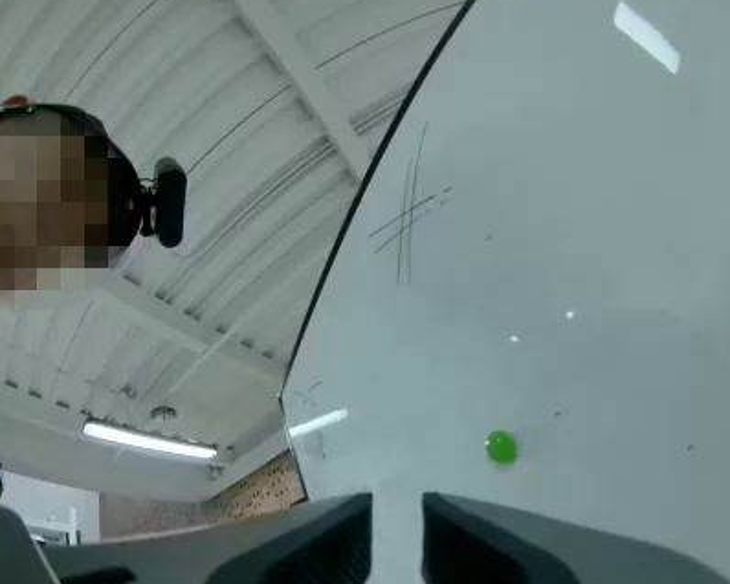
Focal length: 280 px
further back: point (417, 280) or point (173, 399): Point (173, 399)
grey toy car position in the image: No grey toy car in view
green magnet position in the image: (499, 450)
